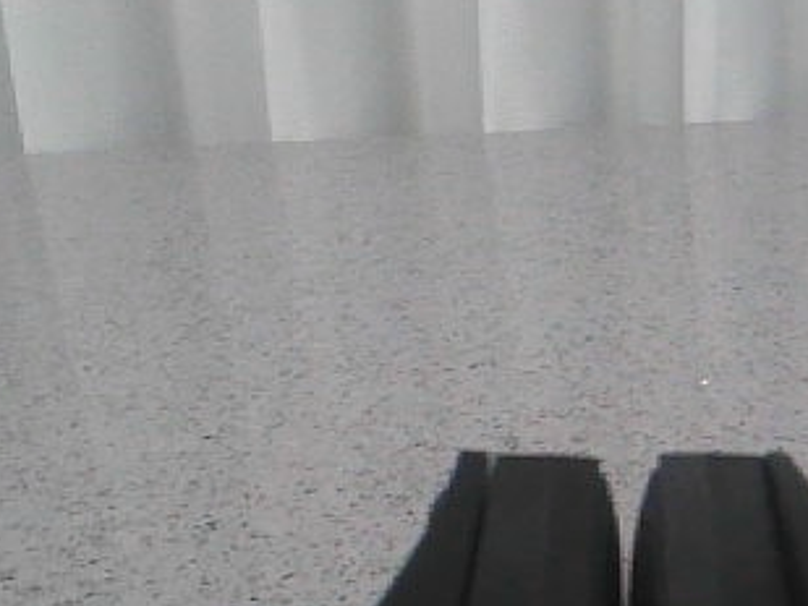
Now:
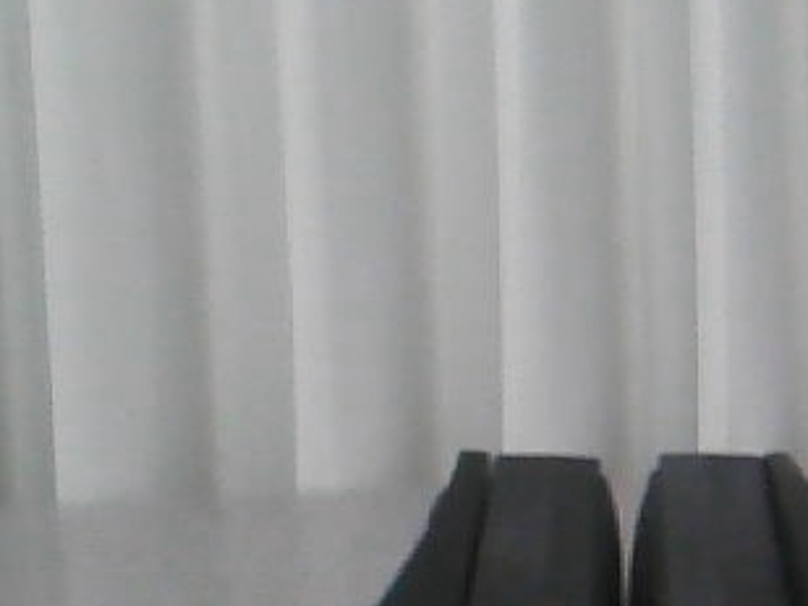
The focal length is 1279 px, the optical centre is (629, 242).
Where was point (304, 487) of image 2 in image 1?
[277, 134]
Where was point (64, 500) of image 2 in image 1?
[30, 145]
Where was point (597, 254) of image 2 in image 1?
out of view
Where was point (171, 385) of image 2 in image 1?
[131, 28]
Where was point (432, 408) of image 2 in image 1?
[407, 55]
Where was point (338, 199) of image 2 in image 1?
out of view
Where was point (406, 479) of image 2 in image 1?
[383, 128]
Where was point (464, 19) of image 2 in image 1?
out of view
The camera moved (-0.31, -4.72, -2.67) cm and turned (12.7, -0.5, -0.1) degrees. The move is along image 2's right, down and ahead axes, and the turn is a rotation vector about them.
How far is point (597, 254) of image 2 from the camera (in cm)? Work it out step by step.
In image 1: out of view, so can't triangulate
Depth by eye ≈ 83.1 cm
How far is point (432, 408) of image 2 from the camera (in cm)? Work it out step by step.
In image 1: (407, 55)
Lens distortion: small
Corrected for the turn = (407, 55) rotated by (-12.7, 0.5, 0.1) degrees = (420, 340)
Disparity in y = 340 - 408 = -68 px
Pixels from centre = 340 - 242 = 98 px
Depth = (focal length · move down - pixels from centre · move ahead) / disparity = (1279 · (-4.72) - 98 · (-2.67)) / (-68) = (-6036.88 - (-261.66)) / (-68) = -5775.22 / (-68) = 84.9 cm
